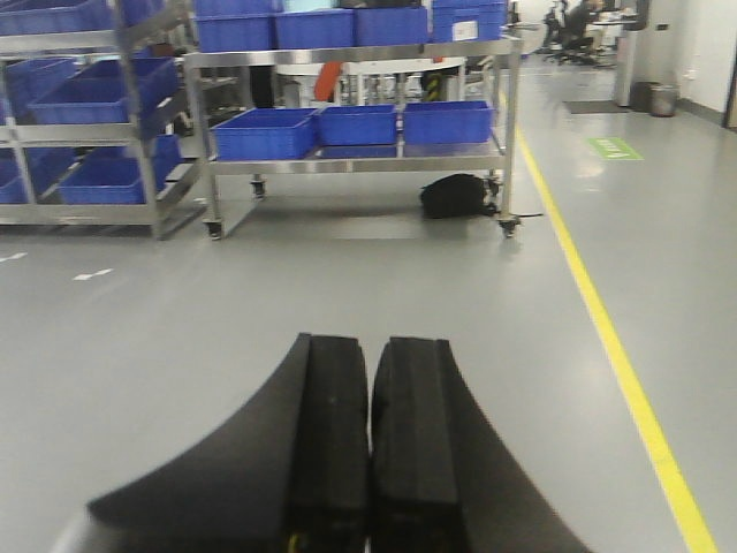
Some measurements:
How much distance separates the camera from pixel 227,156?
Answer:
2.68 metres.
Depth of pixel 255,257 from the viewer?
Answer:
2.62 metres.
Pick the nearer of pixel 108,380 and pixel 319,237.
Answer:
Pixel 108,380.
